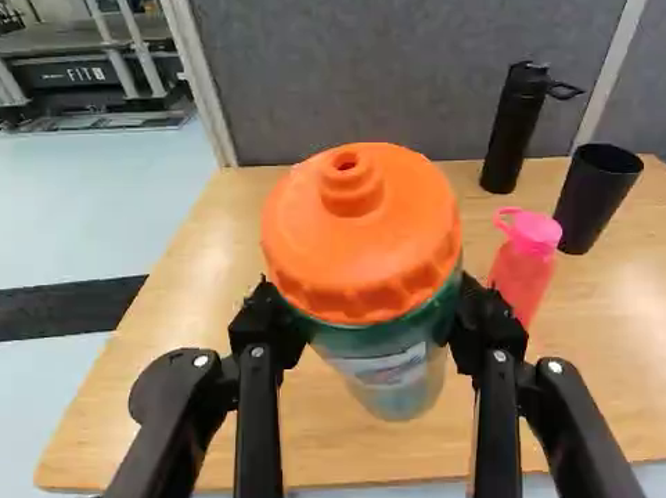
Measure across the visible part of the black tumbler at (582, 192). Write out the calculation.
True span ≈ 7.8 cm
Opposite edges: (565, 182), (613, 212)
Span in the image = √((613 - 565)² + (212 - 182)²) = 57 px
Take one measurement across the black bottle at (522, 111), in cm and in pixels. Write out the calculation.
True span ≈ 21.0 cm
Opposite edges: (481, 170), (549, 74)
Span in the image = √((549 - 481)² + (170 - 74)²) = 118 px
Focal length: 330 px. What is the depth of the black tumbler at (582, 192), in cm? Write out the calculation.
Distance = focal length × true span / span in the image = 330 × 7.8 / 57 = 45.2 cm
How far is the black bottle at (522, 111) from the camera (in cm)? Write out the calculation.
Distance = focal length × true span / span in the image = 330 × 21.0 / 118 = 58.7 cm
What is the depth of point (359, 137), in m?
0.771
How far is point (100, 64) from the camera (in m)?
2.191
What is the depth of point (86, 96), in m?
2.368
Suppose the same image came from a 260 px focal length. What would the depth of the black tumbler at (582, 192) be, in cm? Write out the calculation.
Distance = focal length × true span / span in the image = 260 × 7.8 / 57 = 35.6 cm
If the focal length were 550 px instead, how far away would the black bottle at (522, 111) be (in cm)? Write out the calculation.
Distance = focal length × true span / span in the image = 550 × 21.0 / 118 = 97.9 cm
